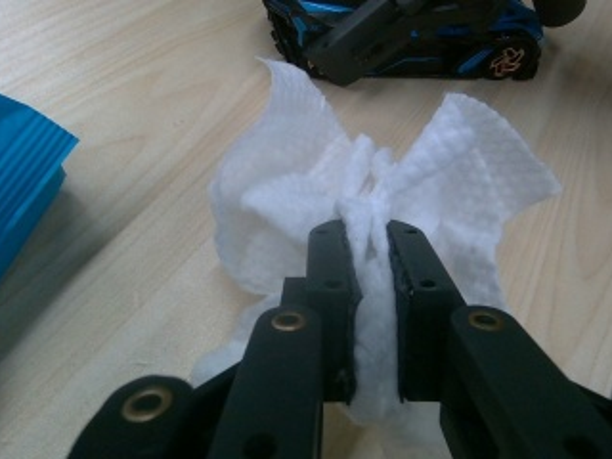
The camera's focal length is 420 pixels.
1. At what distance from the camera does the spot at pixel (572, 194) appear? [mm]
approx. 175 mm
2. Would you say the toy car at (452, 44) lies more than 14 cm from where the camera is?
yes
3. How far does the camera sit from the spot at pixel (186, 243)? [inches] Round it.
approx. 6 in
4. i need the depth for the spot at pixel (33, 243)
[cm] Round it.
approx. 13 cm
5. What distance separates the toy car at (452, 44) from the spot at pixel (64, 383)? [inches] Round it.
approx. 8 in
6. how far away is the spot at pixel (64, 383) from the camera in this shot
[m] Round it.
approx. 0.12 m
